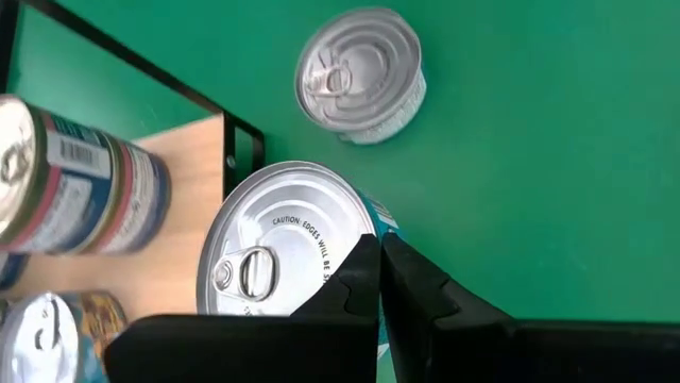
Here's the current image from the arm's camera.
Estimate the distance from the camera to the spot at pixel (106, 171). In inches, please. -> Roughly 7.9 inches from the viewpoint.
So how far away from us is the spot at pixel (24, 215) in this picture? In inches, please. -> Depth: 6.7 inches.
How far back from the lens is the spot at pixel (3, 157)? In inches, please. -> Around 7.3 inches.
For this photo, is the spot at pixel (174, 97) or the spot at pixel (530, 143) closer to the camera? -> The spot at pixel (530, 143) is closer.
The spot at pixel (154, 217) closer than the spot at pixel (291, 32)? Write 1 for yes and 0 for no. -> 1
